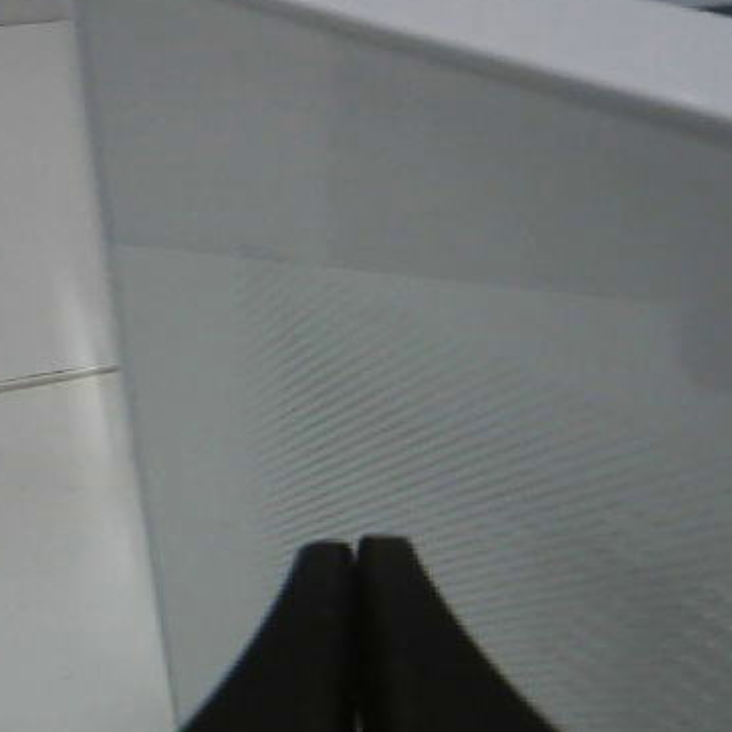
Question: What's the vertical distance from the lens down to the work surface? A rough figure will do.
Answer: ~290 mm.

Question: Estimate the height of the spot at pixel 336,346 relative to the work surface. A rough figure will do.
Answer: ~196 mm.

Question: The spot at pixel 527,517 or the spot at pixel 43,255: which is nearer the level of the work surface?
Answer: The spot at pixel 43,255.

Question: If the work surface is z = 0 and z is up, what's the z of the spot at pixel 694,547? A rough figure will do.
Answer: ~191 mm.

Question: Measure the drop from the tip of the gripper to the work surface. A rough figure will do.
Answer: ~192 mm.

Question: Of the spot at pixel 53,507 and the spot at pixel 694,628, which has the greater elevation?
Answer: The spot at pixel 694,628.

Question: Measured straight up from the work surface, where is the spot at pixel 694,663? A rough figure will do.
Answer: ~170 mm.

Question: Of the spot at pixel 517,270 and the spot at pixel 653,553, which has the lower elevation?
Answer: The spot at pixel 653,553.

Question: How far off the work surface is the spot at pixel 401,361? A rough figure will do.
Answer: ~200 mm.

